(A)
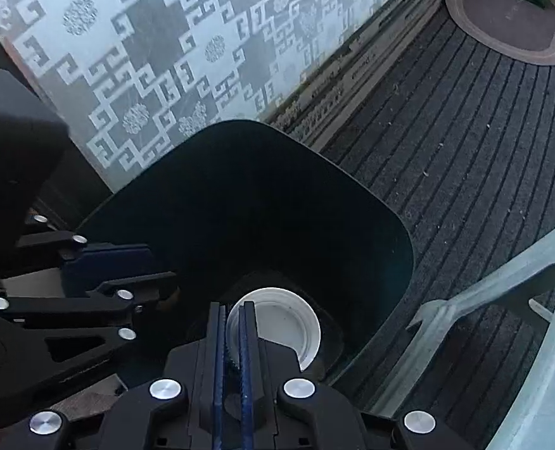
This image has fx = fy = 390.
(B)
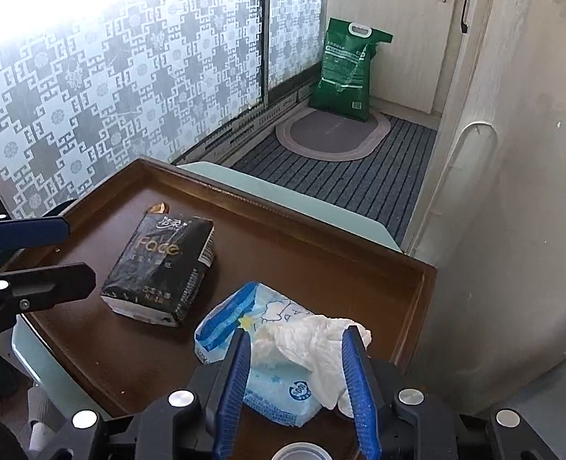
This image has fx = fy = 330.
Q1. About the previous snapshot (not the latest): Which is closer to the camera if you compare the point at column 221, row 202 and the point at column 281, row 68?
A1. The point at column 221, row 202.

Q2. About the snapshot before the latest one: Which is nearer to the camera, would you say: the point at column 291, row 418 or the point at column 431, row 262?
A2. The point at column 291, row 418.

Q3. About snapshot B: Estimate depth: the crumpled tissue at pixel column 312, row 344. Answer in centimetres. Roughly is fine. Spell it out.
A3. Fourteen centimetres.

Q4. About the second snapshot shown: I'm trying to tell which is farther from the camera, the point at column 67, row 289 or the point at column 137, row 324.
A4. The point at column 137, row 324.

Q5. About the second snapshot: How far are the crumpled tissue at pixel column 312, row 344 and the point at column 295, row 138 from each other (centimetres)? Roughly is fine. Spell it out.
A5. One hundred twelve centimetres.

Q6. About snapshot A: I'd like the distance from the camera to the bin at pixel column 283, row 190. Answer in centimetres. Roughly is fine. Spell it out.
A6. Thirty-seven centimetres.

